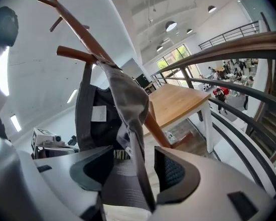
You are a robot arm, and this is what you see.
Pixel x=116, y=55 sits deeper in the scene than pixel x=180, y=119, by 8.6 feet.
Pixel x=162, y=65 sits deeper in the scene than pixel x=71, y=76, by 7.3 feet.
Between pixel x=180, y=119 and pixel x=73, y=137, the distance is 16.5 feet.
Between pixel x=157, y=97 and pixel x=128, y=60, the one closer to the camera is pixel x=157, y=97.
Measured in 3D, the distance from pixel x=162, y=65 to pixel x=157, y=97 is 17.0 feet.
Relative to the camera, pixel x=73, y=137 sits at a depth of 10.7 feet.
Measured point to point, pixel x=128, y=60 and pixel x=71, y=76 are 9.7 feet apart.
